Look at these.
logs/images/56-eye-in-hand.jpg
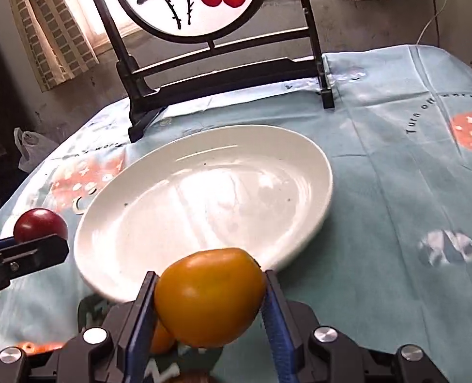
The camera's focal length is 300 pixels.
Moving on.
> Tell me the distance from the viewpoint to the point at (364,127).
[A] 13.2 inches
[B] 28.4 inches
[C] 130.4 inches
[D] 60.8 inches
[A] 13.2 inches
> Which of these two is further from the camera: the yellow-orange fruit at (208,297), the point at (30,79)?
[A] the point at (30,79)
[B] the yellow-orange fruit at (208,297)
[A] the point at (30,79)
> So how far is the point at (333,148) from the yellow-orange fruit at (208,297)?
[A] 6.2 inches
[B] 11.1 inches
[B] 11.1 inches
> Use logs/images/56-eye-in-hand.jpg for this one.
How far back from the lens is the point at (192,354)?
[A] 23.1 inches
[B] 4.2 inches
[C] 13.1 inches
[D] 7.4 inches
[D] 7.4 inches
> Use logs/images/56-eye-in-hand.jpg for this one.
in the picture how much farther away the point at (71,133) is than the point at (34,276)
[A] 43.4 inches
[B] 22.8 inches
[A] 43.4 inches
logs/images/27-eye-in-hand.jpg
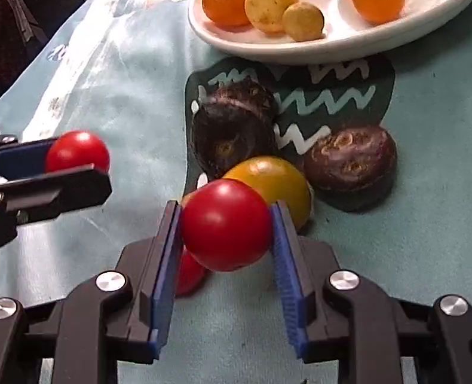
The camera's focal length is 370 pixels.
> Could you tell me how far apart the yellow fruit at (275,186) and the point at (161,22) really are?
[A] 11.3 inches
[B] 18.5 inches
[A] 11.3 inches
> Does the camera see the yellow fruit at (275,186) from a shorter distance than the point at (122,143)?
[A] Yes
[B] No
[A] Yes
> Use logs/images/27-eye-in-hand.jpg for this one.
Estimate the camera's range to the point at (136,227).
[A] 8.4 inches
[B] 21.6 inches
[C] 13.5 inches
[A] 8.4 inches
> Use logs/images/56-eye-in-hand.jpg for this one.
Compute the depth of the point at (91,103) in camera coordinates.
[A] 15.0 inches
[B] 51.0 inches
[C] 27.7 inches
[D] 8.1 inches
[B] 51.0 inches
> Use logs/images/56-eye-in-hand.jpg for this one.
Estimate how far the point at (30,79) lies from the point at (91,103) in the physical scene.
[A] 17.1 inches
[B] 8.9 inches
[A] 17.1 inches
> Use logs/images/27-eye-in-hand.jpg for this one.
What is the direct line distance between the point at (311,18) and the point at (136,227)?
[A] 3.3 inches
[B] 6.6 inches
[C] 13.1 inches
[B] 6.6 inches
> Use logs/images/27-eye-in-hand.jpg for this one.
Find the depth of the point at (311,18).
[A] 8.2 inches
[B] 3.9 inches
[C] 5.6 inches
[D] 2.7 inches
[A] 8.2 inches
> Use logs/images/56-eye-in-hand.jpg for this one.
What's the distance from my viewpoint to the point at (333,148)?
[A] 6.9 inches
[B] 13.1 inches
[B] 13.1 inches
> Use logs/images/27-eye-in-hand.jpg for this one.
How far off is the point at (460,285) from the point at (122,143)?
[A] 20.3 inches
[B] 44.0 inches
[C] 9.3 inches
[C] 9.3 inches
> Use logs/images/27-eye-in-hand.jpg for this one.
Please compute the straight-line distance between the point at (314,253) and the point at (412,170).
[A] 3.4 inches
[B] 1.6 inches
[A] 3.4 inches
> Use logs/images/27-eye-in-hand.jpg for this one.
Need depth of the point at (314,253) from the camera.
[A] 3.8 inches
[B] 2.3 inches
[A] 3.8 inches
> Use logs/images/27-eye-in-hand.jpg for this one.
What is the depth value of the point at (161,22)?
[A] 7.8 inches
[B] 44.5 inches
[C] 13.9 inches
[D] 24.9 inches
[C] 13.9 inches
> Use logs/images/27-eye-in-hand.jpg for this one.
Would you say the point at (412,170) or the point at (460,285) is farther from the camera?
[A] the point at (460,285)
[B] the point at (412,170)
[B] the point at (412,170)
